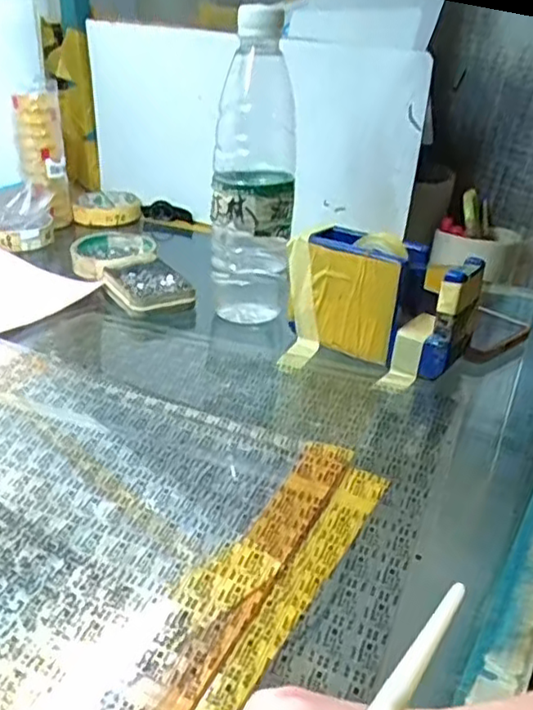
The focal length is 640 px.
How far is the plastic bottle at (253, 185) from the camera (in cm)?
50.4
